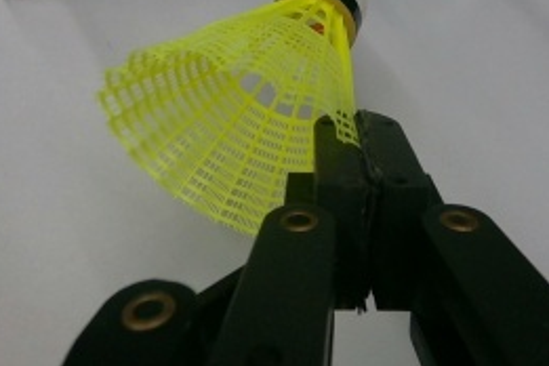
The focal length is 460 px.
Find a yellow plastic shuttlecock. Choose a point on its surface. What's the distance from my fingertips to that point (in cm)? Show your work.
Where the fingertips would meet: at (350, 156), depth ≈ 11.2 cm
Yellow plastic shuttlecock: at (215, 97), depth ≈ 10.5 cm
Ahead = object depth - fingertip depth = 10.5 - 11.2 = -0.7 cm
Right of the fingertips ≈ -3.2 cm
Down from the fingertips ≈ -1.4 cm
Distance = sqrt(ahead^2 + right^2 + down^2) = sqrt((-0.7)^2 + (-3.2)^2 + (-1.4)^2) = 3.6 cm
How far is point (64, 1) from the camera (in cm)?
17.7
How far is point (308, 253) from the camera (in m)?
0.064
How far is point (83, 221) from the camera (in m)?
0.143
